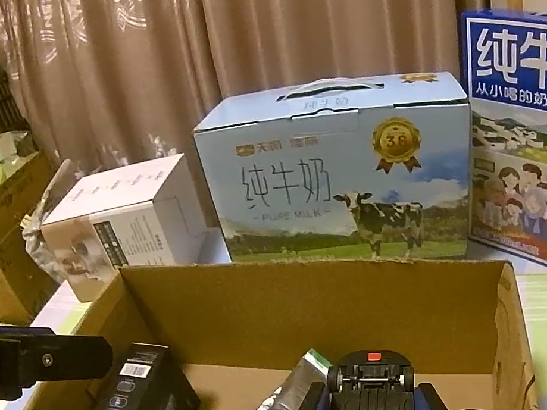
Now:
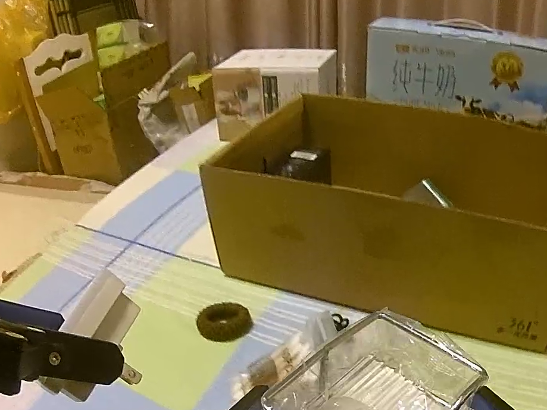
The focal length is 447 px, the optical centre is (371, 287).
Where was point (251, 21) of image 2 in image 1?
[131, 102]
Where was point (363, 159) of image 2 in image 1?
[223, 336]
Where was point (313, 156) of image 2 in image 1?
[147, 370]
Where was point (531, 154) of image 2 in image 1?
[451, 294]
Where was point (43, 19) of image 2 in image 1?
out of view
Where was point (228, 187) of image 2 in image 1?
out of view
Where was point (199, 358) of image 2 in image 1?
out of view
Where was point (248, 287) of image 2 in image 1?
out of view
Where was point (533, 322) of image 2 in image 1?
out of view
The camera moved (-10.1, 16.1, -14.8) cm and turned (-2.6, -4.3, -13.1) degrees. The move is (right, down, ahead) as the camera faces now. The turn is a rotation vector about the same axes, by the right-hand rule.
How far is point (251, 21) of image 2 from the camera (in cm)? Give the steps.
In image 1: (131, 102)
Lens distortion: too large to triangulate
Estimated depth ≈ 145.6 cm
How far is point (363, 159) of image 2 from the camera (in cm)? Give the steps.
In image 1: (223, 336)
Lens distortion: too large to triangulate
Estimated depth ≈ 55.2 cm
